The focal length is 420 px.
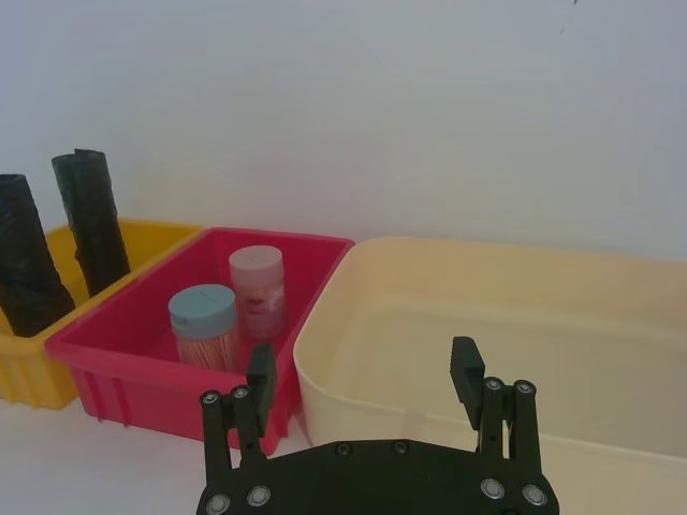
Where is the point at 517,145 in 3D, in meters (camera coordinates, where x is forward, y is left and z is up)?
(0.430, -0.176, 0.115)

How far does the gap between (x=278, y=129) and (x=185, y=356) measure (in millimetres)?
274

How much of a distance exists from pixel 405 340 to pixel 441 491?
317mm

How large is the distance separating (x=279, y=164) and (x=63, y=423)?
1.077 feet

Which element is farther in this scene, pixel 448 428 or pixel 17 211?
pixel 17 211

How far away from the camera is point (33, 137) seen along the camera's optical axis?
55.9cm

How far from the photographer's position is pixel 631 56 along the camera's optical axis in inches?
14.70

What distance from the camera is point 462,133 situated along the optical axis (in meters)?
0.438

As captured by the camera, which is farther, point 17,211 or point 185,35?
point 185,35

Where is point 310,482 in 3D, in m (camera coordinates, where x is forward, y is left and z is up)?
(0.105, 0.009, -0.056)

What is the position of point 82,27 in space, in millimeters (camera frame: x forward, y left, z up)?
(475, 300, 263)

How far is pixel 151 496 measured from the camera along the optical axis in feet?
0.925

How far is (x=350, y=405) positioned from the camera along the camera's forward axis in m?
0.230

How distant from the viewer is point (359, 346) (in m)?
0.407

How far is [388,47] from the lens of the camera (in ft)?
1.372

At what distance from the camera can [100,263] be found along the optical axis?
1.442ft

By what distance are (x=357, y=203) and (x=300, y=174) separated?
7.7cm

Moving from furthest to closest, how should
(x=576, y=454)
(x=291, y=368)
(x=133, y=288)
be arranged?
1. (x=133, y=288)
2. (x=291, y=368)
3. (x=576, y=454)

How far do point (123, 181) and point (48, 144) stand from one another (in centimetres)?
11.3

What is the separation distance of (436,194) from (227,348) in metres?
0.278

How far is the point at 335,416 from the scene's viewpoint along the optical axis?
24.2 centimetres

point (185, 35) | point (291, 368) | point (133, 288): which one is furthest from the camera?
point (185, 35)

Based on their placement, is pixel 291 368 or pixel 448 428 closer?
pixel 448 428
